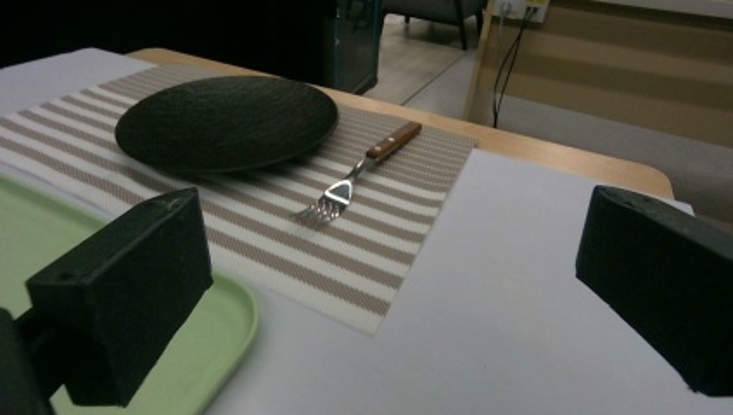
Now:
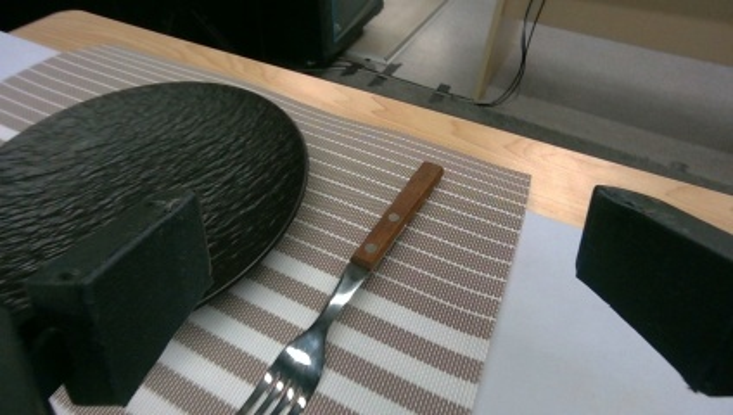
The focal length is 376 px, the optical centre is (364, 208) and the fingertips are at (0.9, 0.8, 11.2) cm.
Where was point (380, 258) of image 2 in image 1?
[383, 155]
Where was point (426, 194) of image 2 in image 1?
[410, 134]
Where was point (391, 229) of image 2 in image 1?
[390, 143]
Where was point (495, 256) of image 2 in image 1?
[451, 164]
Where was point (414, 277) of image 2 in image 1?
[403, 170]
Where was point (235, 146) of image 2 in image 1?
[291, 108]
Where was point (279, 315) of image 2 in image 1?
[320, 181]
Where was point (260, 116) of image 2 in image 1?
[306, 93]
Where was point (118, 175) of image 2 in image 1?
[214, 120]
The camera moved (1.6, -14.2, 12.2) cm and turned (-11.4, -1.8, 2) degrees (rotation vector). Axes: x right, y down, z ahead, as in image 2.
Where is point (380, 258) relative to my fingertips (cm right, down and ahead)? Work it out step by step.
Match in image 1: (383, 155)
Lens distortion: small
Without the rotation = (383, 155) rotated by (11.4, 1.8, -2) degrees = (393, 74)
Parallax in y = 74 - 258 = -184 px
Pixels from centre = 74 - 208 = -134 px
Depth = (focal length · move down - pixels from centre · move ahead) / parallax = (376 · (-14.2) - (-134) · 12.2) / (-184) = (-5339.2 - (-1634.8)) / (-184) = -3704.4 / (-184) = 20.1 cm
Right of the camera = (x - centre x) · depth / focal length = (380 - 364) · 20.1 / 376 = 0.9 cm
Down from the camera = (y - centre y) · depth / focal length = (258 - 208) · 20.1 / 376 = 2.7 cm
Offset = (right, down, depth) - fingertips = (0.9, 2.7, 20.1) - (0.9, 0.8, 11.2) = (0.0, 1.9, 8.9) cm
Between the fingers? no
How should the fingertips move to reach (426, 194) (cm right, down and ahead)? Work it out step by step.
Match in image 1: (410, 134)
Lens distortion: small
Without the rotation = (410, 134) rotated by (11.4, 1.8, -2) degrees = (421, 50)
Parallax in y = 50 - 194 = -144 px
Pixels from centre = 50 - 208 = -158 px
Depth = (focal length · move down - pixels from centre · move ahead) / parallax = (376 · (-14.2) - (-158) · 12.2) / (-144) = (-5339.2 - (-1927.6)) / (-144) = -3411.6 / (-144) = 23.7 cm
Right of the camera = (x - centre x) · depth / focal length = (426 - 364) · 23.7 / 376 = 3.9 cm
Down from the camera = (y - centre y) · depth / focal length = (194 - 208) · 23.7 / 376 = -0.9 cm
Offset = (right, down, depth) - fingertips = (3.9, -0.9, 23.7) - (0.9, 0.8, 11.2) = (3.0, -1.7, 12.5) cm
Between the fingers? no
